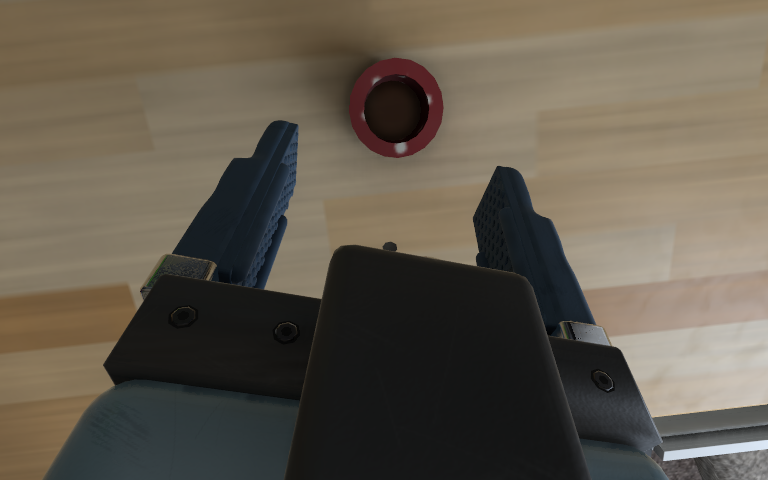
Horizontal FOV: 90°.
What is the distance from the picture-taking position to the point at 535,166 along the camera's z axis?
0.227 m

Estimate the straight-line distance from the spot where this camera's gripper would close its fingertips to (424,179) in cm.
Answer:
7.4

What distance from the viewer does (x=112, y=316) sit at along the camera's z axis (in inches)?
9.59

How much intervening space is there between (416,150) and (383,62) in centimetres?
4.3

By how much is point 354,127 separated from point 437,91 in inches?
1.71

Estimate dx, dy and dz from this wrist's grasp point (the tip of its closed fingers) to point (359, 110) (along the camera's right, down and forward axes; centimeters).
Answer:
(-1.5, -3.6, 2.9)

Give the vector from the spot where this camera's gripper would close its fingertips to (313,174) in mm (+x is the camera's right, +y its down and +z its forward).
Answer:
(-45, -11, 67)

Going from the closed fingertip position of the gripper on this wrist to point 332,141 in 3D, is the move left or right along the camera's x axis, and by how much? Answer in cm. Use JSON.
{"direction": "left", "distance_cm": 3.3}

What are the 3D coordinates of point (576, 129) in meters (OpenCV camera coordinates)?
(0.111, -0.064, 0.222)

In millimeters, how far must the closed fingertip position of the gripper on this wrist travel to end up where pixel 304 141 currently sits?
83

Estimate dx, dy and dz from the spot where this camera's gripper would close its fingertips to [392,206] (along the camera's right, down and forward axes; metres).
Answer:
(0.001, 0.006, 0.074)

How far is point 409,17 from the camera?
7.91 inches

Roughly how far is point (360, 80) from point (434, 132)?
1.70 inches

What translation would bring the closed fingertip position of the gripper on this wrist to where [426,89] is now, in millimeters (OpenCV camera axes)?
(17, -45, 28)

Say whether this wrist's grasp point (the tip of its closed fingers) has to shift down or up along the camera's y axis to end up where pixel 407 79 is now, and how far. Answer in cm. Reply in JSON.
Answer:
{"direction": "up", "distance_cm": 5.3}

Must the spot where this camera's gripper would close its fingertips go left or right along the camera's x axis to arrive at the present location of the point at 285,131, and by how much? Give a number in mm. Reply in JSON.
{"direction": "left", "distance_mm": 39}

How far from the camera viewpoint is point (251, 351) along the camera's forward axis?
2.54 inches

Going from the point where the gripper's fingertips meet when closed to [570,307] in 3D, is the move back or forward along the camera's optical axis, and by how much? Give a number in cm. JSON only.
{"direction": "back", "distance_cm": 5.6}

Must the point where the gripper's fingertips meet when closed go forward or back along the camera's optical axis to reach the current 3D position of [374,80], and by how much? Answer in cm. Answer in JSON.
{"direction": "forward", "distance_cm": 2.5}

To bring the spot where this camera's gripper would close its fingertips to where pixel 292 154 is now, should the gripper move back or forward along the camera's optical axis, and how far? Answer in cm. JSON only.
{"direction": "back", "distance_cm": 1.8}
